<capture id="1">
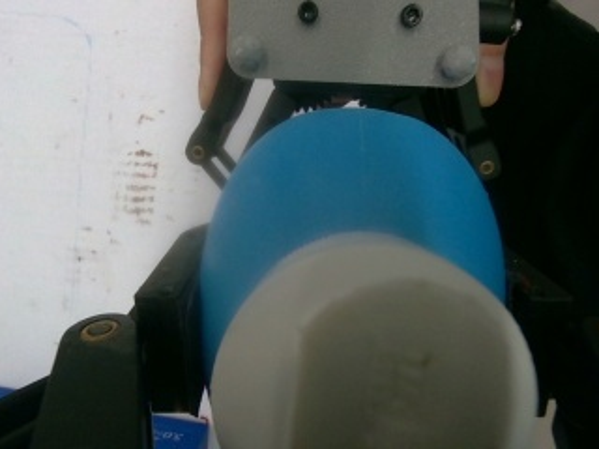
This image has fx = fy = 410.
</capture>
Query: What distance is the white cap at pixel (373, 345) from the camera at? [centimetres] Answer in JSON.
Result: {"answer_cm": 5.9}
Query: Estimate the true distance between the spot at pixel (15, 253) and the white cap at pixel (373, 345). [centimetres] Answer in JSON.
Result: {"answer_cm": 45.8}
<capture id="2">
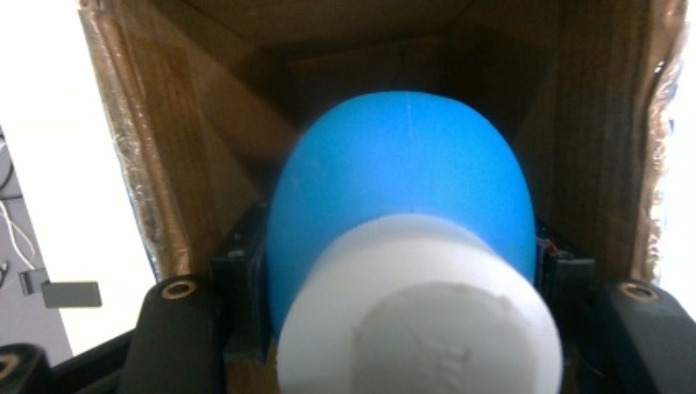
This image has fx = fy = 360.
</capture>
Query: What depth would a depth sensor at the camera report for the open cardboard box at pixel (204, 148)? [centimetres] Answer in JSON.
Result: {"answer_cm": 7.9}
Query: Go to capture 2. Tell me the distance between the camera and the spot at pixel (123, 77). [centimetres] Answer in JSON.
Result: {"answer_cm": 6.5}
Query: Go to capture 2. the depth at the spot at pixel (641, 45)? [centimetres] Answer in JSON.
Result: {"answer_cm": 6.3}
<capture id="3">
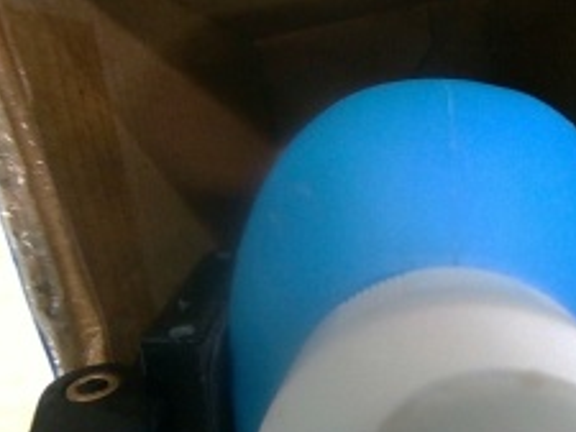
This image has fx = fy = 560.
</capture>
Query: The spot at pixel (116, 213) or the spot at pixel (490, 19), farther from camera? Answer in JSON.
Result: {"answer": "spot at pixel (490, 19)"}
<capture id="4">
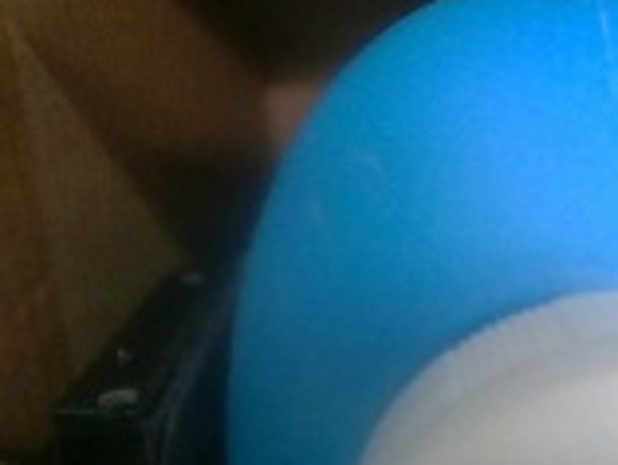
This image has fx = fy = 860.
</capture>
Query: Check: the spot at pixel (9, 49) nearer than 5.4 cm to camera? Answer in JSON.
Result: {"answer": false}
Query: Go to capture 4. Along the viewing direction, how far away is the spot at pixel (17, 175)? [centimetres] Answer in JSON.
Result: {"answer_cm": 8.1}
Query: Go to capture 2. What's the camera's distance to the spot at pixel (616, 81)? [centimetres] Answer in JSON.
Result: {"answer_cm": 7.0}
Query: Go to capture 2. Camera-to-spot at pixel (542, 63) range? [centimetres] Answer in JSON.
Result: {"answer_cm": 9.7}
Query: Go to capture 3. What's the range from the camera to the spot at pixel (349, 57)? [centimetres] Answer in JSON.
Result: {"answer_cm": 22.7}
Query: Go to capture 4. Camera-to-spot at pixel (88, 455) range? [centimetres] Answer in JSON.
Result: {"answer_cm": 7.0}
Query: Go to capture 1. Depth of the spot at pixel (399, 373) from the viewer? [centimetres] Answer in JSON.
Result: {"answer_cm": 6.0}
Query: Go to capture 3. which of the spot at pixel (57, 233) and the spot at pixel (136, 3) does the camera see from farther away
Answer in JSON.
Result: {"answer": "spot at pixel (136, 3)"}
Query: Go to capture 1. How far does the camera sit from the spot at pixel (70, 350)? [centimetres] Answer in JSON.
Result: {"answer_cm": 6.7}
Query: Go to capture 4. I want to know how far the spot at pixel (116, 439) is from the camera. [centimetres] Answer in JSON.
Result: {"answer_cm": 7.0}
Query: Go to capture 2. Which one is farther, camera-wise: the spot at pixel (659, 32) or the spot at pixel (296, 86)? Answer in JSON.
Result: {"answer": "spot at pixel (296, 86)"}
